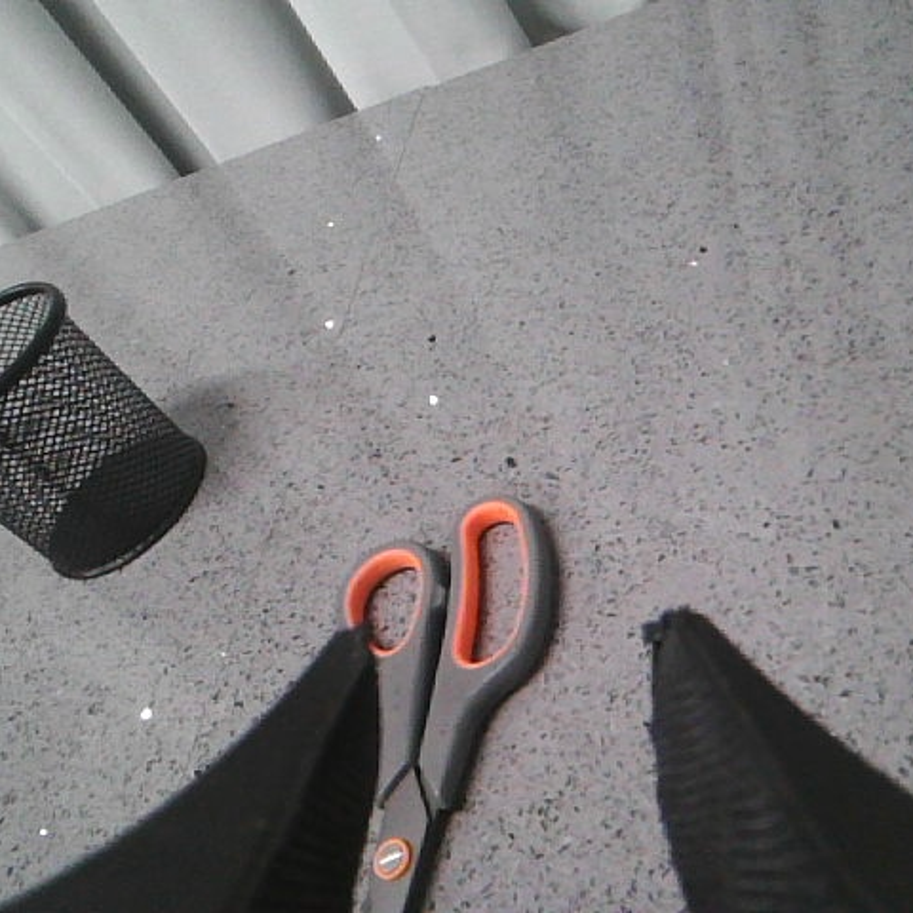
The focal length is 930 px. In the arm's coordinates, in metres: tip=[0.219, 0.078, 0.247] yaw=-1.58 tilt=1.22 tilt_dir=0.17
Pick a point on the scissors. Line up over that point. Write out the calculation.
Scissors: at (463, 640)
Going straight down, the gripper lands: below the image
Gap right in the image ≈ -0.076 m
Gap up in the image ≈ 0.103 m
Image right, in the arm's axes = (cos(yaw), sin(yaw)) = (cos(-1.58), sin(-1.58)) = (-0.009, -1.000)
Image up, in the arm's axes = (-sin(yaw), cos(yaw)) = (1.000, -0.009)
Move = gap right × image right + gap up × image up = -0.076 × (-0.009, -1.000) + 0.103 × (1.000, -0.009) = (0.104, 0.075) m
Target = tip + move = (0.219, 0.078) + (0.104, 0.075) = (0.323, 0.153) m
Length of the move = √(0.104² + 0.075²) = 0.128 m
Lined up to begin with (within 0.02 m)? 0.128 ≥ 0.02, so no
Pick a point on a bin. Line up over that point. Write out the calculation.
Bin: at (44, 434)
Going straight down, the gripper lands: below the image
Gap right in the image ≈ -0.224 m
Gap up in the image ≈ 0.204 m
Image right, in the arm's axes = (cos(yaw), sin(yaw)) = (cos(-1.58), sin(-1.58)) = (-0.009, -1.000)
Image up, in the arm's axes = (-sin(yaw), cos(yaw)) = (1.000, -0.009)
Move = gap right × image right + gap up × image up = -0.224 × (-0.009, -1.000) + 0.204 × (1.000, -0.009) = (0.206, 0.222) m
Target = tip + move = (0.219, 0.078) + (0.206, 0.222) = (0.425, 0.300) m
Length of the move = √(0.206² + 0.222²) = 0.303 m
Lined up to begin with (within 0.02 m)? 0.303 ≥ 0.02, so no
